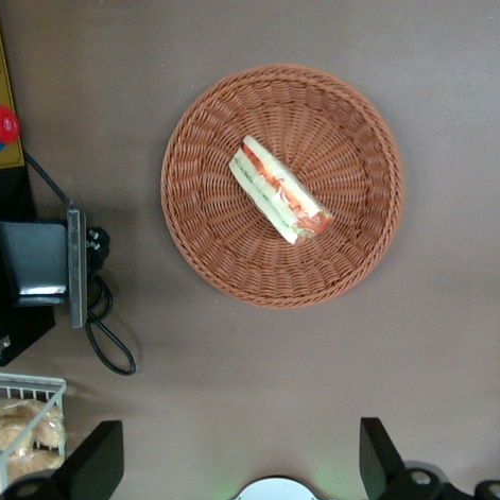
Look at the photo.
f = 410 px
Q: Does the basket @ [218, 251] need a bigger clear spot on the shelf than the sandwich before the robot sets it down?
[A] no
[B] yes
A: B
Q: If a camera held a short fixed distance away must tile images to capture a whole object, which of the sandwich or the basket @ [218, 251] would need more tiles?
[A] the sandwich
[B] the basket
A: B
